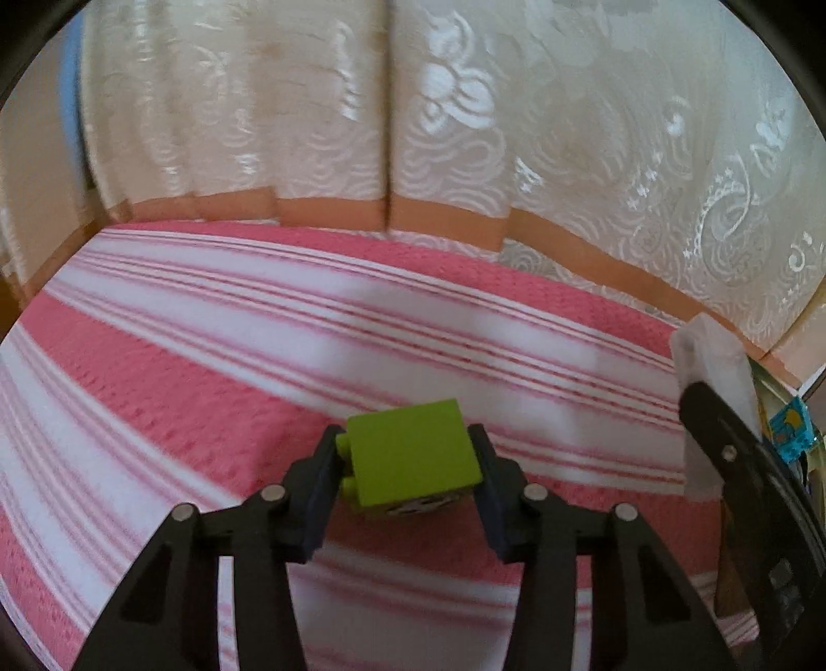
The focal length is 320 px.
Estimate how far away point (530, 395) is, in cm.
15.7
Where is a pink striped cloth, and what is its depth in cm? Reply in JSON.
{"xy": [185, 360], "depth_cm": 14.5}
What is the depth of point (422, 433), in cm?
9.7
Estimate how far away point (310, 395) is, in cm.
14.2
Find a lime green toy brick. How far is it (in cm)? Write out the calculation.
Position in the image: (411, 452)
Edge pixels: (350, 464), (471, 443)
Size in the image = √((471 - 350)² + (464 - 443)²) = 123 px
Actual size ≈ 3.8 cm
Depth = focal length × actual size / size in the image = 320 × 3.8 / 123 = 9.9 cm
